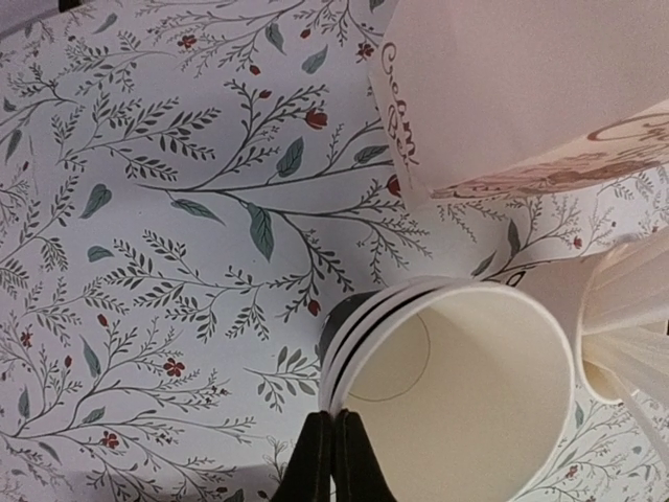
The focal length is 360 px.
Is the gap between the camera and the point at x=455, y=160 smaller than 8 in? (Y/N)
Y

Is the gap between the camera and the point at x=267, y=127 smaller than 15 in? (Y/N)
Y

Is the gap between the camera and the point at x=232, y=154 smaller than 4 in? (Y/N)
N

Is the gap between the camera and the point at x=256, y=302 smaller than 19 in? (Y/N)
Y

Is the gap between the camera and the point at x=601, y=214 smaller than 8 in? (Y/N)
N

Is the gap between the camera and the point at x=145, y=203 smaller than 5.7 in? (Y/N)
N

